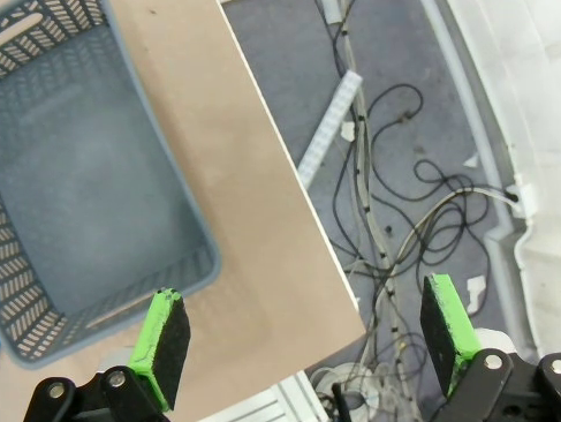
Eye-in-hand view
Please tell me the depth of the spot at (421, 46) as seen from the camera. A rough figure will do. 143 cm.
From this vantage point, how far off is the spot at (58, 23)? A rough figure will do. 36 cm.
Checking: how far is the spot at (554, 232) from my camera right now? A rough figure will do. 138 cm.
Depth reading at the spot at (157, 268)? A rough figure will do. 44 cm.
Estimate how far from the lens the spot at (65, 340) is. A rough figure will do. 34 cm.
Where along the depth axis is the spot at (197, 78), counting from the camera? A rough figure will do. 44 cm.
Estimate the camera's range to the spot at (19, 238). A rough figure will do. 41 cm.
Calculate the distance from the spot at (554, 232) to the spot at (197, 78). A rough figure will do. 150 cm.
